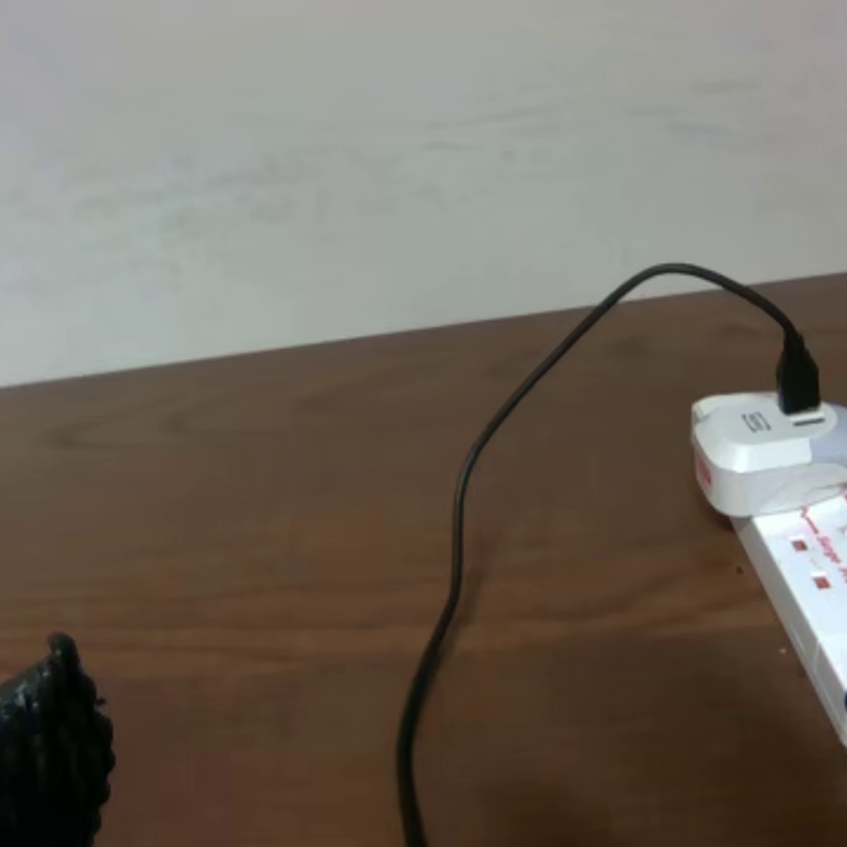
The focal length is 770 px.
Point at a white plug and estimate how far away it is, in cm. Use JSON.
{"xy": [779, 459], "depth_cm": 32.0}
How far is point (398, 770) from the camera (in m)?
0.28
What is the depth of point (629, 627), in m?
0.33
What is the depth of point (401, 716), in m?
0.30
